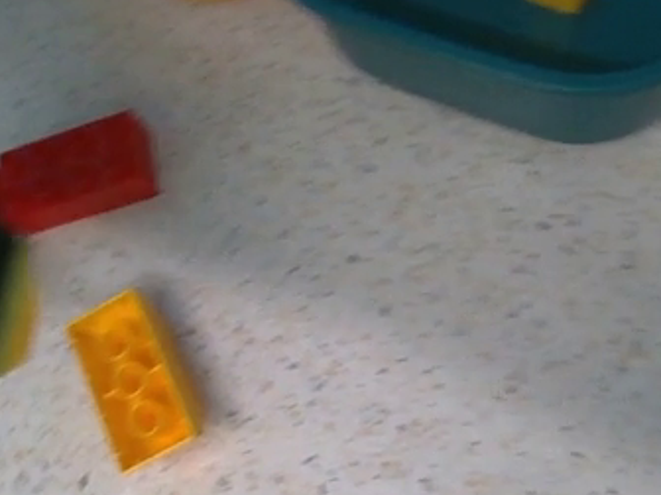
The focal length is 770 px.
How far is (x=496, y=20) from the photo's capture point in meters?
0.309

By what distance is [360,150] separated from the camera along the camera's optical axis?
30.9cm

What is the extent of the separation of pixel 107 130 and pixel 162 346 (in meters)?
0.095

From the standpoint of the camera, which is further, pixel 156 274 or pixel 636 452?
pixel 156 274

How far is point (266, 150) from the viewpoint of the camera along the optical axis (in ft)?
1.046

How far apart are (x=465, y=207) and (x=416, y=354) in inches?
2.30

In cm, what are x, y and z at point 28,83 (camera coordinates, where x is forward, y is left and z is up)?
(35.9, 13.8, 7.4)

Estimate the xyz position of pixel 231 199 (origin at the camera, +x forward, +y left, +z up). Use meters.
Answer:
(0.316, 0.040, 0.019)

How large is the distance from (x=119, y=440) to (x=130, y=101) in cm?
15.1

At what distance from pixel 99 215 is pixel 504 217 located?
0.167 metres

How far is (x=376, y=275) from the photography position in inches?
11.48

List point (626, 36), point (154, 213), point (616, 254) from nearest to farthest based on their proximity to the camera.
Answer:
point (616, 254) < point (626, 36) < point (154, 213)

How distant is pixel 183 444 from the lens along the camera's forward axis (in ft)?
0.944

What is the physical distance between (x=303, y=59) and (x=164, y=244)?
95 millimetres

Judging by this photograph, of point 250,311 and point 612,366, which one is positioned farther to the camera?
point 250,311

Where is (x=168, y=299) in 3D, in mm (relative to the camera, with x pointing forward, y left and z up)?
(309, 65, -21)

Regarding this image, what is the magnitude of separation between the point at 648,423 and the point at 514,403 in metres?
0.044

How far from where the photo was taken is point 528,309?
27.4 cm

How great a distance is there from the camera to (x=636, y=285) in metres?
0.268

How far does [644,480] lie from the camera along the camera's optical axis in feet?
0.813

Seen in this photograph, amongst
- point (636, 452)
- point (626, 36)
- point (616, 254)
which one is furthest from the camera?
point (626, 36)

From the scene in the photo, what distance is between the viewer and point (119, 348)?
287 millimetres
